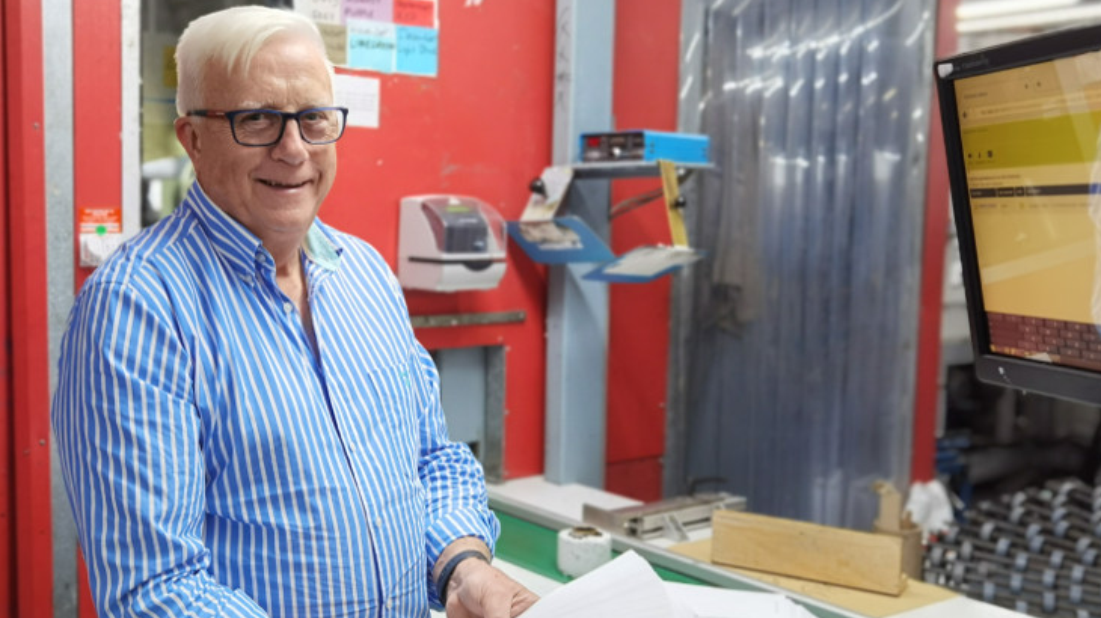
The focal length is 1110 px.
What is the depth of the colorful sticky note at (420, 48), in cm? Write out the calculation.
Opposite edges: (417, 26), (417, 76)
Actual size ≈ 11.8 cm
Size in the image = 76 - 26 = 50 px
Depth = focal length × actual size / size in the image = 1110 × 11.8 / 50 = 262.0 cm
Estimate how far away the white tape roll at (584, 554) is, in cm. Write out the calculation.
Opposite edges: (556, 551), (611, 551)
Actual size ≈ 10.5 cm
Size in the image = 611 - 556 = 55 px
Depth = focal length × actual size / size in the image = 1110 × 10.5 / 55 = 211.9 cm
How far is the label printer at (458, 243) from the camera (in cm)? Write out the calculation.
Opposite edges: (398, 243), (507, 243)
Actual size ≈ 25.5 cm
Size in the image = 507 - 398 = 109 px
Depth = focal length × actual size / size in the image = 1110 × 25.5 / 109 = 259.7 cm
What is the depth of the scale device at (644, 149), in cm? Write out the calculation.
Opposite edges: (580, 145), (710, 149)
Actual size ≈ 31.0 cm
Size in the image = √((710 - 580)² + (149 - 145)²) = 130 px
Depth = focal length × actual size / size in the image = 1110 × 31.0 / 130 = 264.7 cm
